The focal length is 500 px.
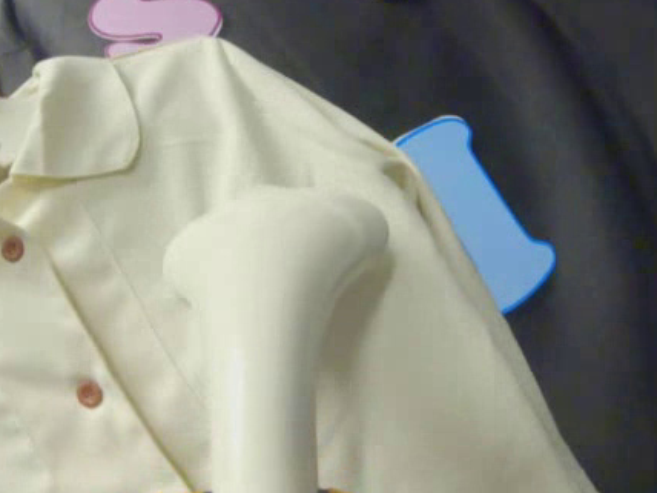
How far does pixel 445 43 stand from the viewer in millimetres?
758

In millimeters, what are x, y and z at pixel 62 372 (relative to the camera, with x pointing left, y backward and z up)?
(129, -214, -70)

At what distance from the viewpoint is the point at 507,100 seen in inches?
28.43

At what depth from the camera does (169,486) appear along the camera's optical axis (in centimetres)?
20.0

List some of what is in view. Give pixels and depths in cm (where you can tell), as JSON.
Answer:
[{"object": "cream shirt", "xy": [2, 369], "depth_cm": 20.8}, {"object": "white garment steamer", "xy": [269, 323]}]

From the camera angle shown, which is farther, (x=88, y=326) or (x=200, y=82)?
(x=200, y=82)

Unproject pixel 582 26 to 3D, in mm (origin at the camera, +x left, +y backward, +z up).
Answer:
(-469, -745, 459)

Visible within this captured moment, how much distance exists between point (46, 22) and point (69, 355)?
740mm

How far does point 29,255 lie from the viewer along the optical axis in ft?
0.76

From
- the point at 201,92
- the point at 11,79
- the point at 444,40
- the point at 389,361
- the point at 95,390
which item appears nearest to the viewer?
the point at 95,390

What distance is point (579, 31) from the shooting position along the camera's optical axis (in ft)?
2.47

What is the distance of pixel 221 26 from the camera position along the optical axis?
2.304ft

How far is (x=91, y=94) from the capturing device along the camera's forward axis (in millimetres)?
281

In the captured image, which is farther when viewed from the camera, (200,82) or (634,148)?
(634,148)

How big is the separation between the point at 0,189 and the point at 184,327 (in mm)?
139

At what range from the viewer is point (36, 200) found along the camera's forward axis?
24.1 centimetres

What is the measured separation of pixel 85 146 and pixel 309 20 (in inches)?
23.62

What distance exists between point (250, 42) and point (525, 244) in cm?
51.6
